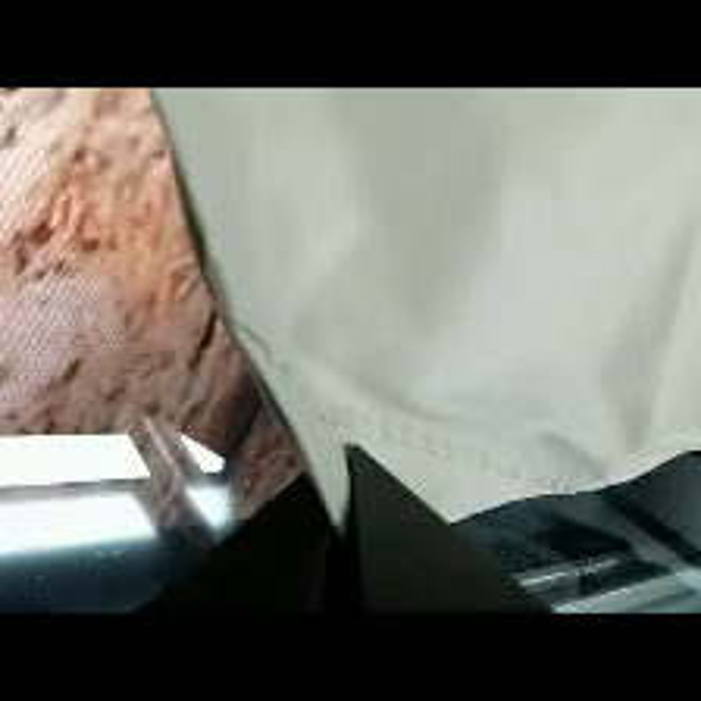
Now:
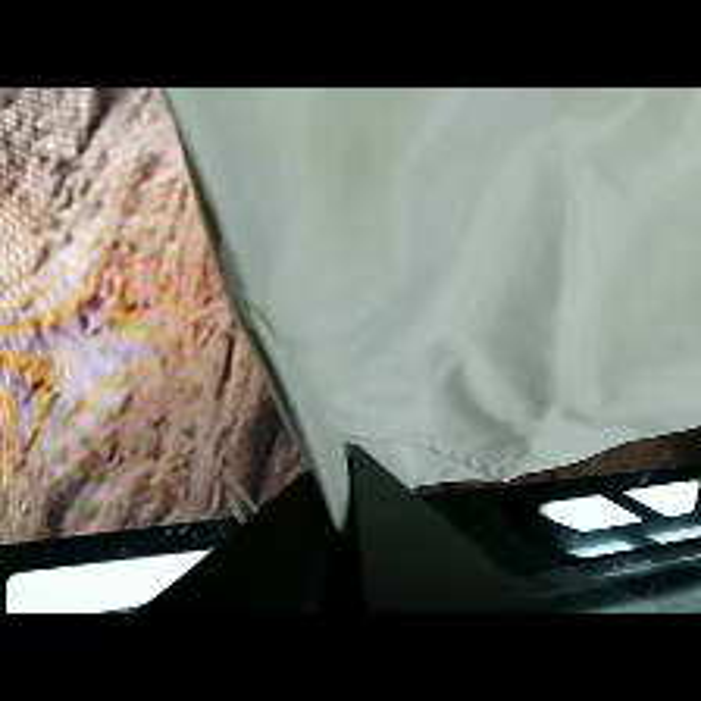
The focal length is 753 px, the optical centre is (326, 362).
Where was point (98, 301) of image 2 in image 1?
[46, 234]
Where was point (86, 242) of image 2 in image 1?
[36, 146]
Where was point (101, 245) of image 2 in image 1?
[60, 152]
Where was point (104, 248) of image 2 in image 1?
[64, 157]
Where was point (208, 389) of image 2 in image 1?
[180, 357]
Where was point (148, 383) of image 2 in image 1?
[104, 347]
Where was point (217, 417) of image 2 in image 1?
[188, 392]
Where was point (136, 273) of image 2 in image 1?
[103, 200]
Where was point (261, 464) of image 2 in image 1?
[232, 451]
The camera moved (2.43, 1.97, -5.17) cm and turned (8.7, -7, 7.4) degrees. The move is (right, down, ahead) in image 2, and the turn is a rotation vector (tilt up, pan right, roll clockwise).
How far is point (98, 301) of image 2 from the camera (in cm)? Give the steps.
Same point in image 1: (46, 234)
Lens distortion: small
Corrected for the turn = (46, 234) rotated by (-8.7, 7, -7.4) degrees = (143, 381)
Shift in y = 381 − 301 = 80 px
Pixels from centre = 381 − 362 = 19 px
Depth = (focal length × move down − pixels from centre × move ahead) ÷ shift = (753 × 1.97 − 19 × (-5.17)) ÷ 80 = (1483.41 − (-98.23)) ÷ 80 = 1581.64 ÷ 80 = 19.8 cm
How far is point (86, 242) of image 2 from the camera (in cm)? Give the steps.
Same point in image 1: (36, 146)
Lens distortion: small
Corrected for the turn = (36, 146) rotated by (-8.7, 7, -7.4) degrees = (127, 302)
Shift in y = 302 − 242 = 60 px
Pixels from centre = 302 − 362 = -60 px
Depth = (focal length × move down − pixels from centre × move ahead) ÷ shift = (753 × 1.97 − (-60) × (-5.17)) ÷ 60 = (1483.41 − 310.2) ÷ 60 = 1173.21 ÷ 60 = 19.6 cm
